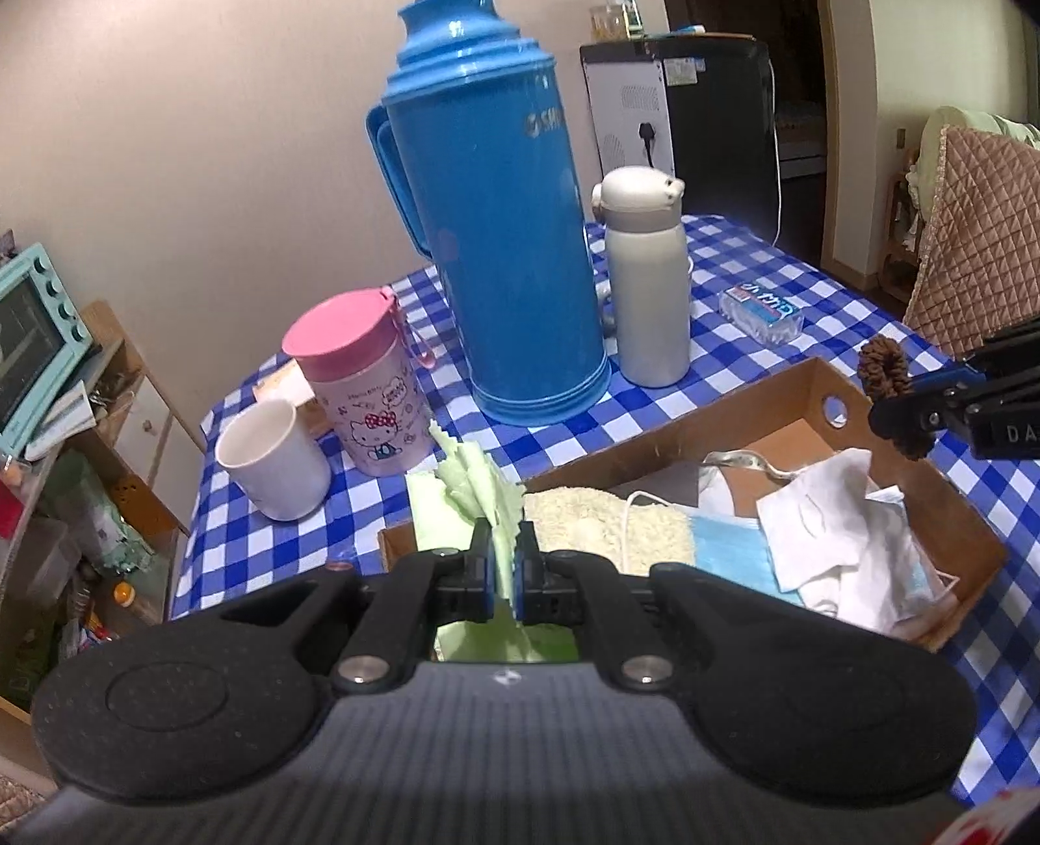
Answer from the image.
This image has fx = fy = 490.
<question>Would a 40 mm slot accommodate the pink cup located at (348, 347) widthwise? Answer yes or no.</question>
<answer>No.</answer>
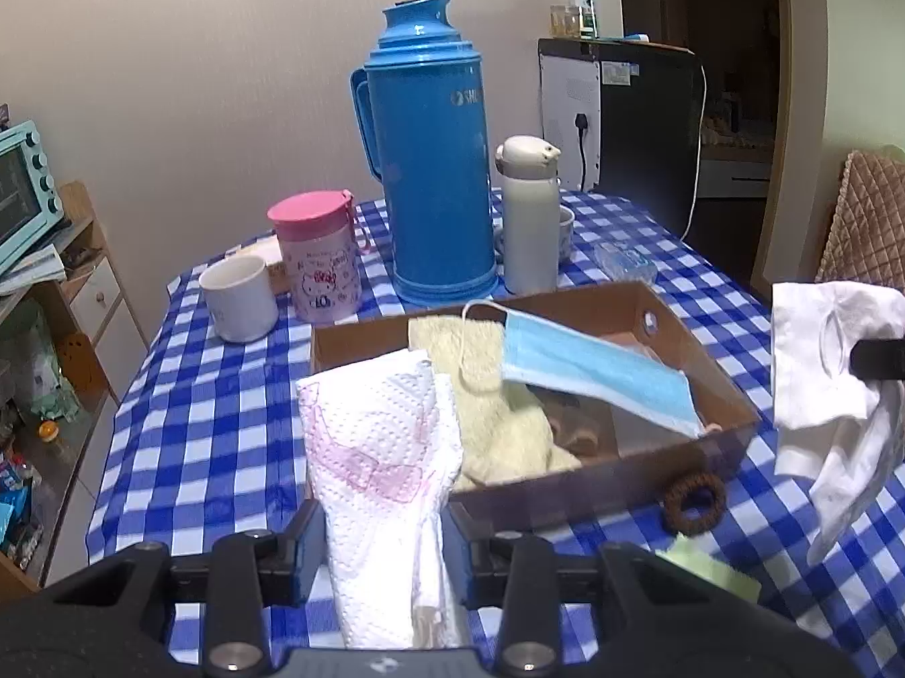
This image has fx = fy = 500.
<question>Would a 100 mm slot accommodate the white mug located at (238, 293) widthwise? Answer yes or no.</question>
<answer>Yes.</answer>
